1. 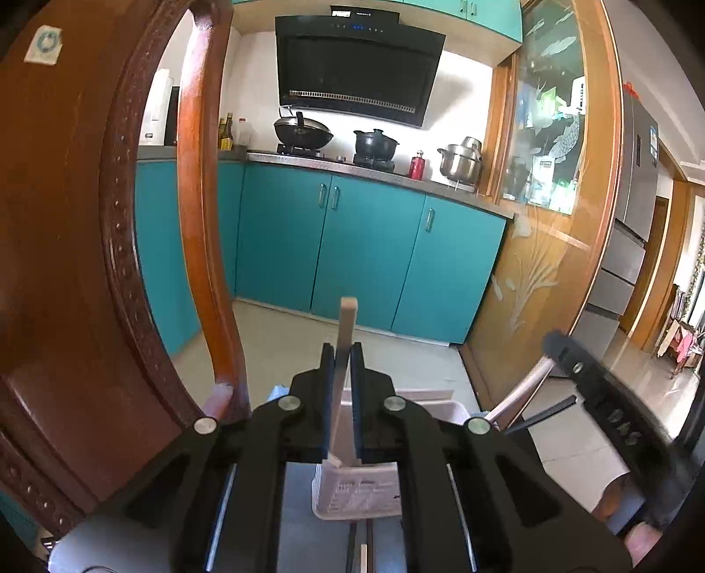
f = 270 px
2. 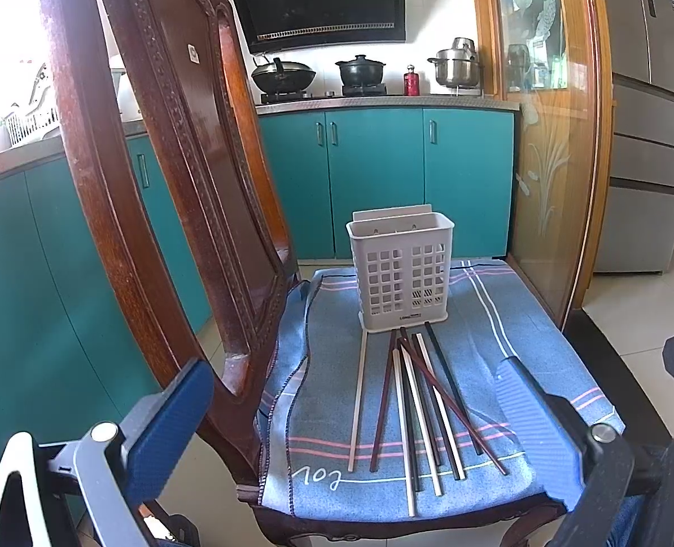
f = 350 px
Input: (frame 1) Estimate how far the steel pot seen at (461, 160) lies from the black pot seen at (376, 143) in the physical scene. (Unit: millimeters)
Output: 514 mm
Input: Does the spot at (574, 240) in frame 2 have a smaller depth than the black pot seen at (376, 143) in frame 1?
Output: yep
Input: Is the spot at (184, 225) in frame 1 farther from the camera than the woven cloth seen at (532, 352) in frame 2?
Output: nope
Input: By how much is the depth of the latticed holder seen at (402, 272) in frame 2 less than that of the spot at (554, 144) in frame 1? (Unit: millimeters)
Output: 299 mm
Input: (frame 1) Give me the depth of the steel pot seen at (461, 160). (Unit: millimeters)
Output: 1317 mm
